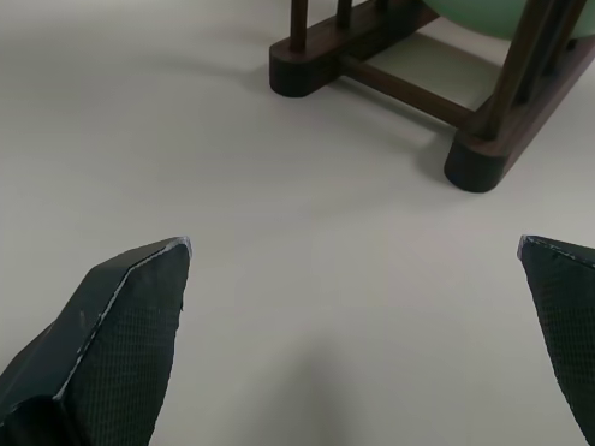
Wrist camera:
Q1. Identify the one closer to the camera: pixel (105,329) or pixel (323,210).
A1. pixel (105,329)

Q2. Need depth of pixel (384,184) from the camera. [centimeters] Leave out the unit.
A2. 20.1

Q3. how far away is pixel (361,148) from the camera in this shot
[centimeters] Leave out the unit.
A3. 21.7

